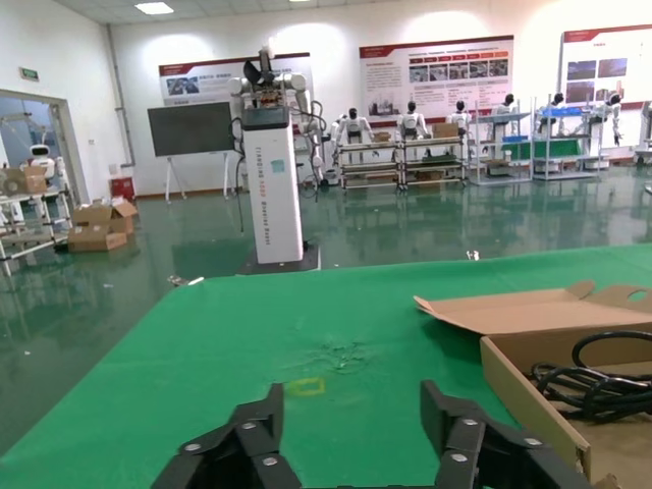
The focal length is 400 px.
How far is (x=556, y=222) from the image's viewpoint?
12.517 ft

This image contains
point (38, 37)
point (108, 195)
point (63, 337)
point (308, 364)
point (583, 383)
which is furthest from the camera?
point (108, 195)

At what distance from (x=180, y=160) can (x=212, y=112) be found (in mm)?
1006

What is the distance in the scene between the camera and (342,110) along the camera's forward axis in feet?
21.595

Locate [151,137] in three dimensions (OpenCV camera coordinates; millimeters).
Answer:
(-2910, -1786, 6730)

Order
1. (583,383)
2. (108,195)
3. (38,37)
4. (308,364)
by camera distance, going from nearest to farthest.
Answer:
(583,383) → (308,364) → (38,37) → (108,195)

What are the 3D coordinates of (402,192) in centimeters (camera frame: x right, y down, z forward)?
(108.3, -68.6, 544.1)

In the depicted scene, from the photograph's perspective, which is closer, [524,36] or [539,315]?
[539,315]

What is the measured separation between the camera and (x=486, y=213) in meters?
4.259

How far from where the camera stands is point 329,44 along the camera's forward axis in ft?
20.835

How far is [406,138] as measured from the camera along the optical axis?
231.74 inches

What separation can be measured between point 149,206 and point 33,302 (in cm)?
315.3

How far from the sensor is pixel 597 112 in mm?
5858

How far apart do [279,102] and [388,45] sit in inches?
172.29

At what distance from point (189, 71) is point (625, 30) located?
6782 millimetres

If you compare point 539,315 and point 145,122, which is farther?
point 145,122

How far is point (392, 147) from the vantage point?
5781 millimetres

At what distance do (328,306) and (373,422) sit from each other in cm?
32.0

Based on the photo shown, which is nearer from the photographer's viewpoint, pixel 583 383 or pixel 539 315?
pixel 583 383

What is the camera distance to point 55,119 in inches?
223.87

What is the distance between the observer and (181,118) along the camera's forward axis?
20.709 ft

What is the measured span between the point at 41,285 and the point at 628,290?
4.021 meters

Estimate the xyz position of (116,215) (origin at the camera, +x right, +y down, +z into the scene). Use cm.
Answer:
(-244.9, -32.1, 471.1)
